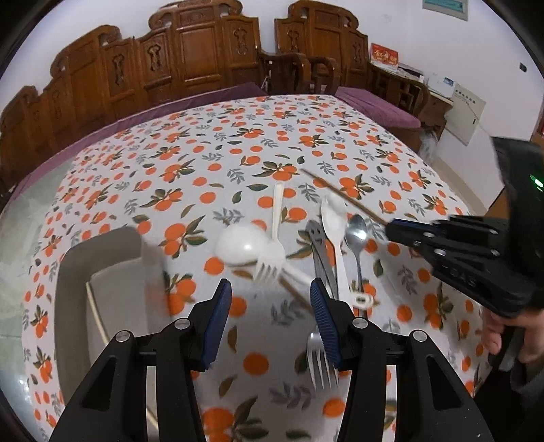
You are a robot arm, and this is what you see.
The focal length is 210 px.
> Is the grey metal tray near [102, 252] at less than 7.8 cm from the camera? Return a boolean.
False
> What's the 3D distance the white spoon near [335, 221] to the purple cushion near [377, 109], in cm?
Roughly 90.7 cm in a straight line.
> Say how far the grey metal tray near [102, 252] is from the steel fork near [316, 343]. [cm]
23.8 cm or so.
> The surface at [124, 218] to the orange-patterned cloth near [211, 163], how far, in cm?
Roughly 15.9 cm.
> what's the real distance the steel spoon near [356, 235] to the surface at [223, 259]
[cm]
That's roughly 14.5 cm.
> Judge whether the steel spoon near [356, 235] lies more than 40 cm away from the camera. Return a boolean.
False
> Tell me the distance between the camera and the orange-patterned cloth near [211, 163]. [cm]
Close to 31.4 cm.
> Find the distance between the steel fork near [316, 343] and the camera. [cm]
The camera is 16.3 cm from the steel fork near [316, 343].
